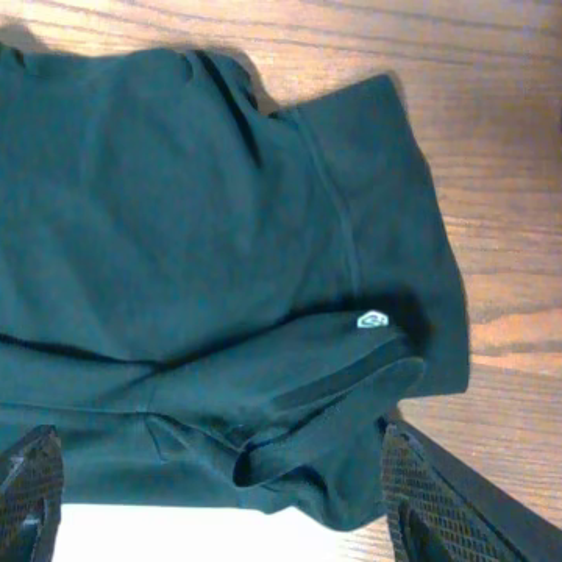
Input: The fabric seen at (92, 255): still ahead of the fingertips after they advance 61 centimetres in the direction they face? Write 1 for yes and 0 for no.
Output: 0
Input: The small white logo: still ahead of the fingertips after they advance 10 centimetres in the direction they face? Write 1 for yes and 0 for no.
Output: 1
Input: Would lining up on the fabric seen at (92, 255) mean heading right? Write 1 for yes and 0 for no.
Output: 0
